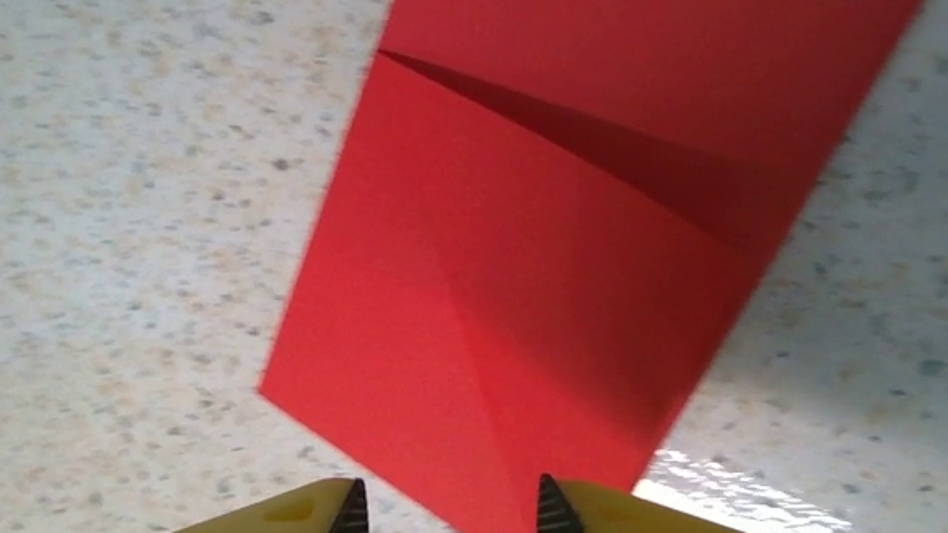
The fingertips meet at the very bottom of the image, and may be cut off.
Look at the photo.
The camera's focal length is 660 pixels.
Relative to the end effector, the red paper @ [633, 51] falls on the right.
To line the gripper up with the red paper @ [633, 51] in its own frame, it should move 36 mm right and 53 mm up.
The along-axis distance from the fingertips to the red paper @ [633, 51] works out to 68 mm.
